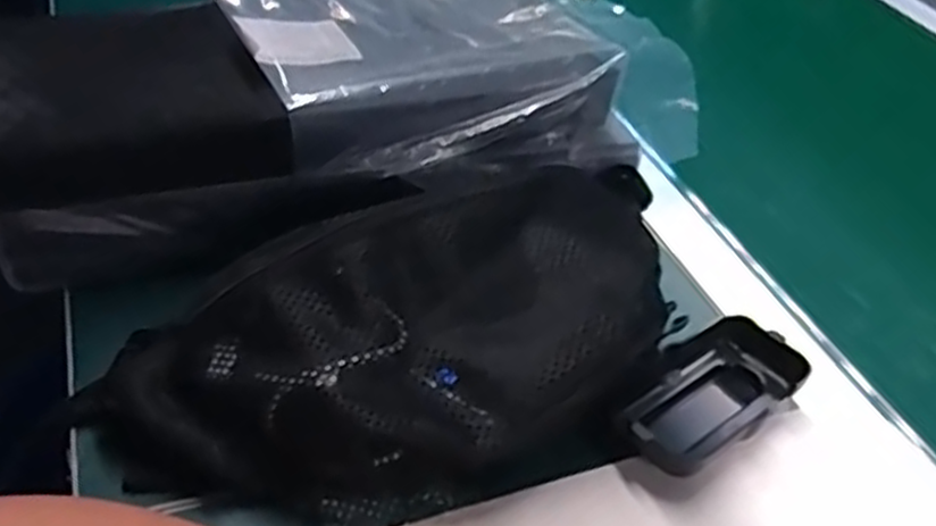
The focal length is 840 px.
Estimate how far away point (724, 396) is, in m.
0.39
